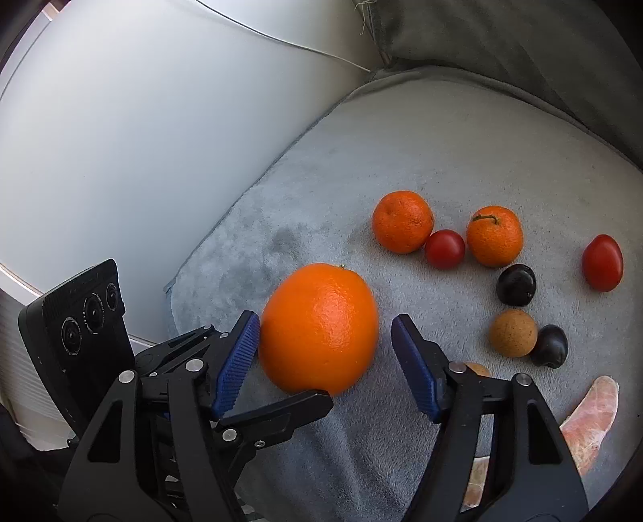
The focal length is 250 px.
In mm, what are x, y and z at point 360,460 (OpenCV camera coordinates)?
(21, 116, 102)

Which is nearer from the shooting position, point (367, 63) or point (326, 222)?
point (326, 222)

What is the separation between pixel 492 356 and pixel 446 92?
0.27m

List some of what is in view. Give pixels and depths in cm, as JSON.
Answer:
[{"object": "grey towel", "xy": [442, 141], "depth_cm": 18.4}]

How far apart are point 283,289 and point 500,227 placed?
0.12 metres

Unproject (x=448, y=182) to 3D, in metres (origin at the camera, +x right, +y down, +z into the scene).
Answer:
(0.094, -0.054, 0.165)

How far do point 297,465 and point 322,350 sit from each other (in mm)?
94

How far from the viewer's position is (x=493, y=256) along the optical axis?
4.45 inches

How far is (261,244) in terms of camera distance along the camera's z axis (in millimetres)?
224

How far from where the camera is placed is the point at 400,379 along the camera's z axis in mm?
120

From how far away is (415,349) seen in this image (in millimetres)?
86

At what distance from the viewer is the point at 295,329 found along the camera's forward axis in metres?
0.10

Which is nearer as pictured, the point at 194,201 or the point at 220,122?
the point at 220,122

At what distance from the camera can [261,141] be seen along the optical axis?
0.28 m

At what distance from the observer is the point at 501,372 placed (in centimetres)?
9.5

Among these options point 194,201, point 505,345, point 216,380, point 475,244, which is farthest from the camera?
point 194,201

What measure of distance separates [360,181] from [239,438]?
0.20 metres

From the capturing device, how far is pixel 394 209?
14.4cm
